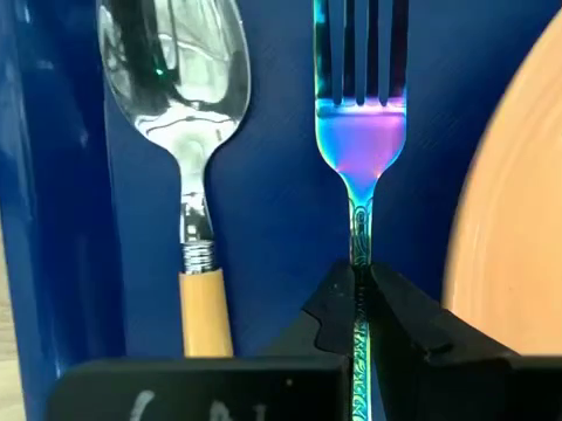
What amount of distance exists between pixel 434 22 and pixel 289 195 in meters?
0.079

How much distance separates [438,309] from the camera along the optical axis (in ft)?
0.228

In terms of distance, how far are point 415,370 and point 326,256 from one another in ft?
0.274

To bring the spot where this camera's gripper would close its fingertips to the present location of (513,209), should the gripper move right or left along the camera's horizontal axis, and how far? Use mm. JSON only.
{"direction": "right", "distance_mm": 60}

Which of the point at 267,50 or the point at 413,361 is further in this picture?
the point at 267,50

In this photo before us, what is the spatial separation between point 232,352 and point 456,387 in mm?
115

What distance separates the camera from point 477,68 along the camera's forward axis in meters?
0.129

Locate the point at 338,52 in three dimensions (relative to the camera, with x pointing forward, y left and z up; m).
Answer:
(0.100, -0.016, 0.042)

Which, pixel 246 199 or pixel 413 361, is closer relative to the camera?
pixel 413 361

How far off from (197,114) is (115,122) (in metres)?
0.029

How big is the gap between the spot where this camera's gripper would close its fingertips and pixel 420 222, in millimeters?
44

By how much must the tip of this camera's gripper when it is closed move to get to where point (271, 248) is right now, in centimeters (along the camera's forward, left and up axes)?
(3.4, 2.5, 0.6)

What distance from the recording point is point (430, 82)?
129mm

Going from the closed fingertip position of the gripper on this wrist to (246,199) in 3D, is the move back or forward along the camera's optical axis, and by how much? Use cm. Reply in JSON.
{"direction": "forward", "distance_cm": 3.2}

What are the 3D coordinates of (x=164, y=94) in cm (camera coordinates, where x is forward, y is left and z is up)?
(13.1, 3.8, 3.9)

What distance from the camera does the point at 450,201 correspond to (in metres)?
0.134

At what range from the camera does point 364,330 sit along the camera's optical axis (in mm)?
91

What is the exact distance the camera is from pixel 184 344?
144mm

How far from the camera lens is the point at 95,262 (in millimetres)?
141

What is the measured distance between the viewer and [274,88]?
0.444ft

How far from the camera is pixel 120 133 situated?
13.8 cm

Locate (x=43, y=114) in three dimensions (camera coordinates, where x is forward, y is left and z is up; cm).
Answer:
(12.5, 7.3, 3.0)

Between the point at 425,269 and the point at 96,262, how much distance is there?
12.0 centimetres

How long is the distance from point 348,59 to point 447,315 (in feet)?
0.227
